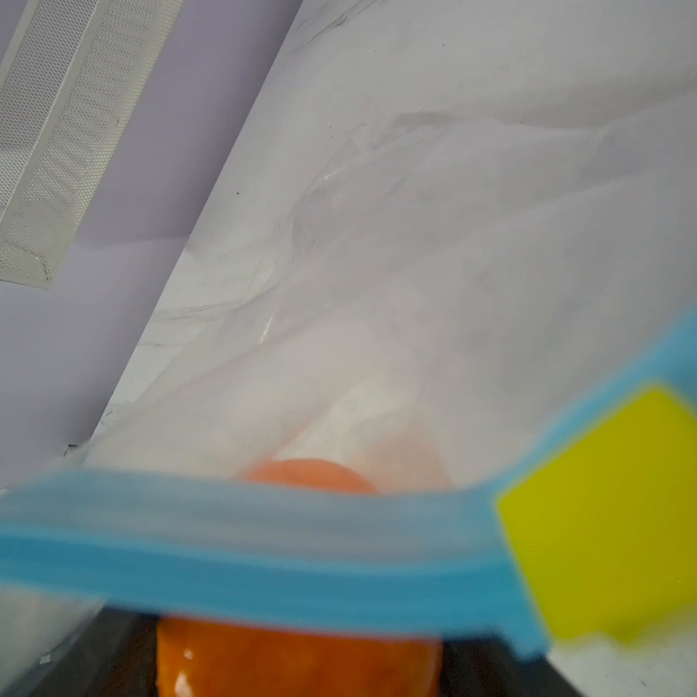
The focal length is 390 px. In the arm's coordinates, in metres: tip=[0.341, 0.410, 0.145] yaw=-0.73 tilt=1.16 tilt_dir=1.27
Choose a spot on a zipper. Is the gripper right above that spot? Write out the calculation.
Zipper: at (168, 561)
Spot straight below the gripper: (486, 564)
Gap right in the picture: about 0.001 m
Gap up in the picture: about -0.001 m
Picture right, in the arm's axes = (cos(yaw), sin(yaw)) = (cos(-0.73), sin(-0.73)) = (0.745, -0.667)
Picture up, in the arm's axes = (-sin(yaw), cos(yaw)) = (0.667, 0.745)
Move = gap right * picture right + gap up * picture up = 0.001 * (0.745, -0.667) + (-0.001) * (0.667, 0.745) = (0.000, -0.001) m
Target = tip + move = (0.341, 0.410) + (0.000, -0.001) = (0.341, 0.409) m
Distance to move = sqrt(0.000^2 + (-0.001)^2) = 0.001 m
Lined up (within 0.02 m)? 0.001 < 0.02, so yes
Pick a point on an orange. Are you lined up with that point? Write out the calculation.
Orange: at (289, 658)
Spot straight below the gripper: (486, 564)
Gap right in the picture: about 0.018 m (measured in the arm's xy plane; from this camera angle, the point appears left of the landing spot)
Gap up in the picture: about -0.014 m
Picture right, in the arm's axes = (cos(yaw), sin(yaw)) = (cos(-0.73), sin(-0.73)) = (0.745, -0.667)
Picture up, in the arm's axes = (-sin(yaw), cos(yaw)) = (0.667, 0.745)
Move = gap right * picture right + gap up * picture up = 0.018 * (0.745, -0.667) + (-0.014) * (0.667, 0.745) = (0.004, -0.022) m
Target = tip + move = (0.341, 0.410) + (0.004, -0.022) = (0.345, 0.388) m
Distance to move = sqrt(0.004^2 + (-0.022)^2) = 0.022 m
Lined up (within 0.02 m)? 0.022 >= 0.02, so no
